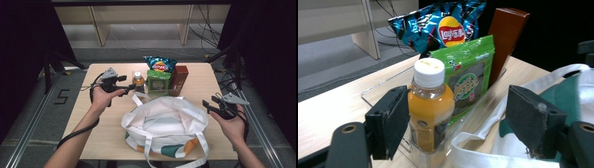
[request] Is pixel column 530, row 73 less than 70 cm out from the lens? Answer yes or no.
[reply] Yes
[request] The bottle at column 429, row 105 and pixel column 372, row 51: how much farther off is the second one? Round it.
[reply] About 148 cm
[request] What is the depth value of pixel column 381, row 42? Round it.
[reply] About 198 cm
[request] Estimate how far from the lens pixel column 449, row 45 is. Round it.
[reply] About 23 cm
[request] How far does pixel column 418, row 100 lie from the point of view of this shot? Round it.
[reply] About 15 cm
[request] How far does pixel column 431, row 99 lie from the point of view of this shot? Round it.
[reply] About 15 cm
